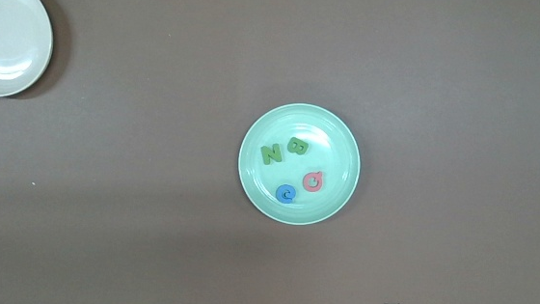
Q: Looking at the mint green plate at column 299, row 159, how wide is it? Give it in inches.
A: 7.8 in, roughly.
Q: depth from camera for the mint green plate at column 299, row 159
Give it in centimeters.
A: Approximately 63.1 cm.
